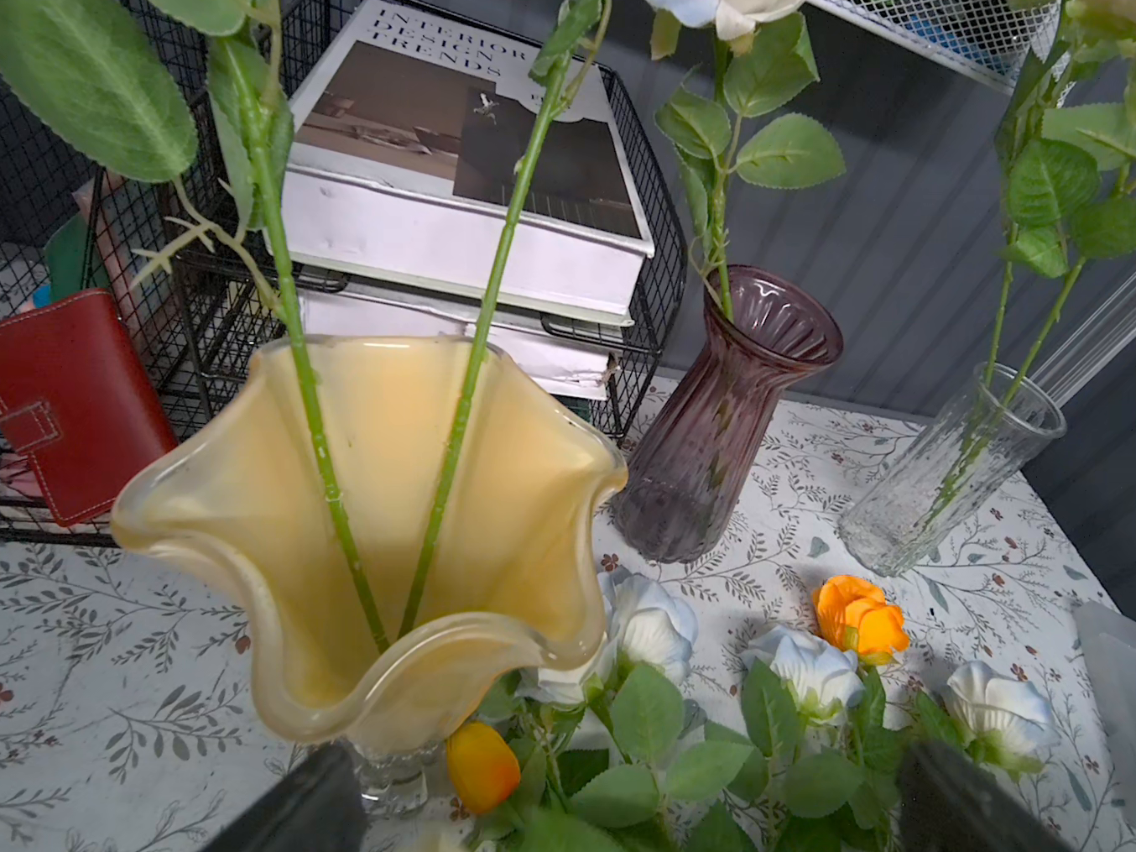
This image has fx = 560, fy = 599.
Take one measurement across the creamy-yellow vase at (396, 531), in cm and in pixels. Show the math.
Physical size: about 12.7 cm
Edges: (252, 676), (540, 388)
Size in pixels = sqrt((540 - 252)^2 + (676 - 388)^2) = 407 px
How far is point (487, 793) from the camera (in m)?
0.301
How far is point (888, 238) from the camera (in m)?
0.608
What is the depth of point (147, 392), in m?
0.313
